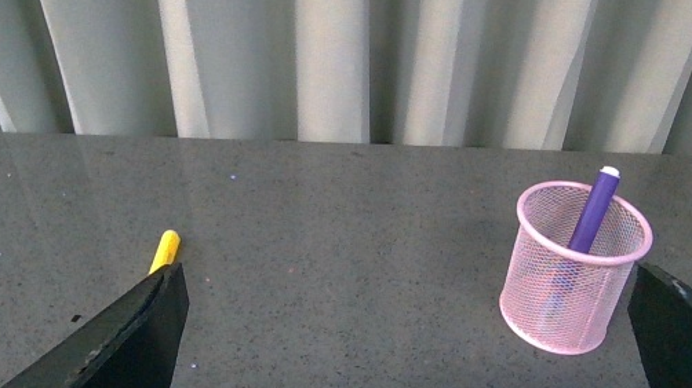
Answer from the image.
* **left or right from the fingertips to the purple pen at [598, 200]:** right
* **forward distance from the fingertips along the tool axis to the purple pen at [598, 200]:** 25.7 centimeters
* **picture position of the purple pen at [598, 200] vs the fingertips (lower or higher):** higher
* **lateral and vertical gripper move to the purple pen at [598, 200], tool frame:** right: 17.0 centimeters, down: 14.8 centimeters
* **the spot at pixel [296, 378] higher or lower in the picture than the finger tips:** lower
